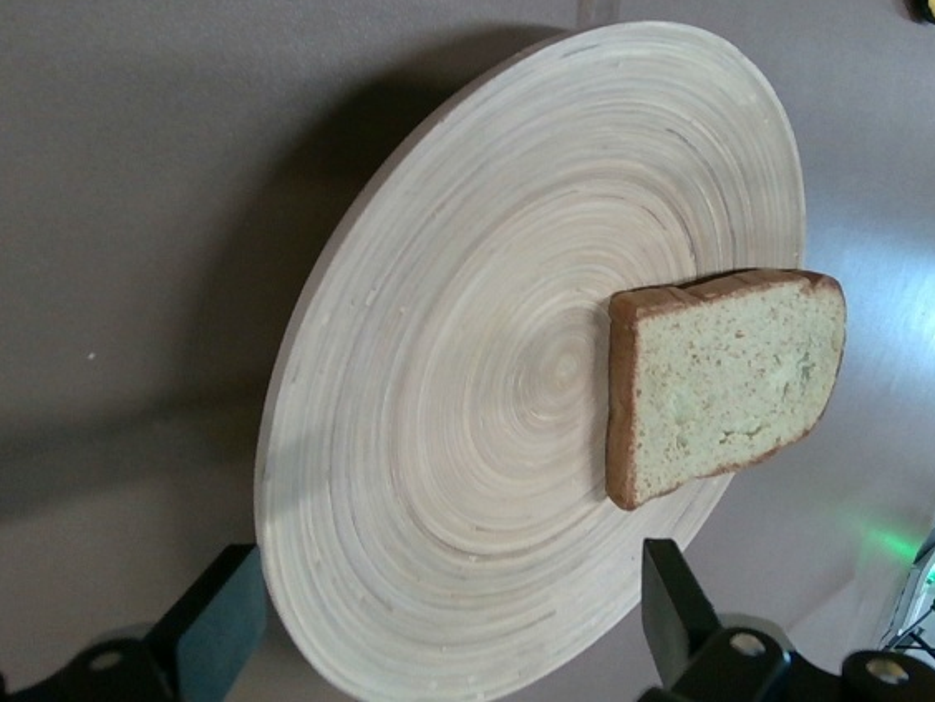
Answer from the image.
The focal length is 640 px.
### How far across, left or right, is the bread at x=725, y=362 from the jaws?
Should be 0.125 meters to the right.

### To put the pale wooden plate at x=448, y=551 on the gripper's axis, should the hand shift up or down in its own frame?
Move down.

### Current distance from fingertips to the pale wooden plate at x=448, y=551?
Approximately 0.124 meters.

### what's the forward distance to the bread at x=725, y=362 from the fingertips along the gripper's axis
0.161 meters.

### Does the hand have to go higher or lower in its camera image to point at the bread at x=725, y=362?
Shift up.

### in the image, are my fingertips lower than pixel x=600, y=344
Yes.

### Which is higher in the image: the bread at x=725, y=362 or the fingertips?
In the image, the bread at x=725, y=362 appears higher than the fingertips.

